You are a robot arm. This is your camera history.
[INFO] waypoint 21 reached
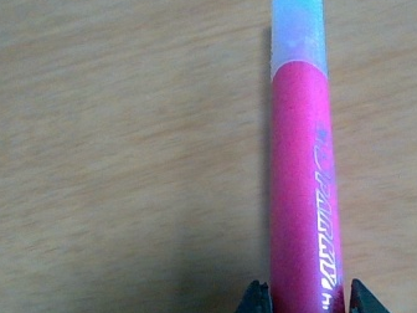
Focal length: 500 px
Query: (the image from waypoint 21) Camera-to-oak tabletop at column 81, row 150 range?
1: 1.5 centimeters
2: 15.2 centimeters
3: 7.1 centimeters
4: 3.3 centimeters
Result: 2
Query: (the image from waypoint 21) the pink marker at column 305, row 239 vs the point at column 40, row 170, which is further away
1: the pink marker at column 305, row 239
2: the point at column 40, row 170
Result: 2
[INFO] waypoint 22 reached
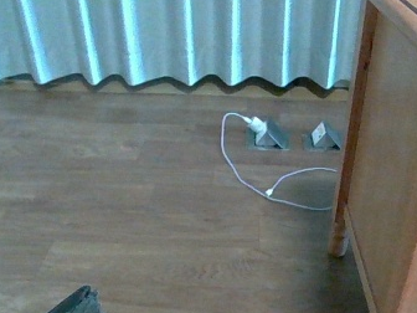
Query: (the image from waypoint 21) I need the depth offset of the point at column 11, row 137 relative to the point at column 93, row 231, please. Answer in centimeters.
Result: 2.6 centimeters
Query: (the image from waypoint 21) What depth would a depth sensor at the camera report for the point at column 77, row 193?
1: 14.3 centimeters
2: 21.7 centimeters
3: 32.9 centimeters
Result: 1
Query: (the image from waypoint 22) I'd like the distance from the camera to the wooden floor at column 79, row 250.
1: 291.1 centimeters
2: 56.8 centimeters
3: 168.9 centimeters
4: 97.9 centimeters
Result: 4
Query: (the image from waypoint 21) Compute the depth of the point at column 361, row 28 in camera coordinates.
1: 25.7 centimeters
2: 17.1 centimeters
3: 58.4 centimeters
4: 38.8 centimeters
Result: 2
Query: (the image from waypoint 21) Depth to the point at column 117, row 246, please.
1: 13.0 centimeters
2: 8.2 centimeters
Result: 1
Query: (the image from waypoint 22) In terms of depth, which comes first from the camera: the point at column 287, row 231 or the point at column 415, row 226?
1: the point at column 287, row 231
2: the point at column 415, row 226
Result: 2
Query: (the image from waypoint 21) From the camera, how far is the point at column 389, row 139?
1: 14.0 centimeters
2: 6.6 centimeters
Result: 1
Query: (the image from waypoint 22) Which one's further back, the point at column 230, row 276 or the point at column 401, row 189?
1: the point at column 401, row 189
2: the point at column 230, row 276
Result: 2
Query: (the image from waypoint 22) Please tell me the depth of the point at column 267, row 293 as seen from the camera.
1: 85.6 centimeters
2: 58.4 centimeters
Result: 1
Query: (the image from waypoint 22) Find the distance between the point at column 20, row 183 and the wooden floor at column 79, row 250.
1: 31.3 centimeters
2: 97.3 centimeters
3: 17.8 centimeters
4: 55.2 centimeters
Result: 1
